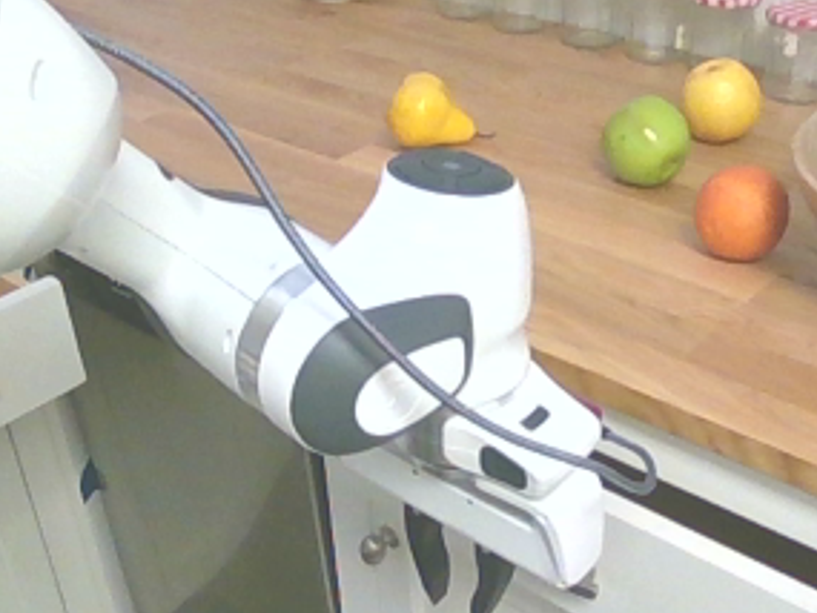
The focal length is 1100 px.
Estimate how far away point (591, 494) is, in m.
0.642
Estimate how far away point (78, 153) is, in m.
0.371
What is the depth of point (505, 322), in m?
0.599
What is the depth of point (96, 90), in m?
0.377
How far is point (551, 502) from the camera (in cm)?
62.4
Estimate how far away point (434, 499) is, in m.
0.716
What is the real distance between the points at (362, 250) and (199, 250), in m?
0.094
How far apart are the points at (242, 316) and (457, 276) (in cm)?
11.0
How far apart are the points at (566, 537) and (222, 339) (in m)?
0.225
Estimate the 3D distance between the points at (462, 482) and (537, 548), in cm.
6.2
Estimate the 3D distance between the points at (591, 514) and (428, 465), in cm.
11.5
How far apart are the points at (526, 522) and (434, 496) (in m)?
0.079
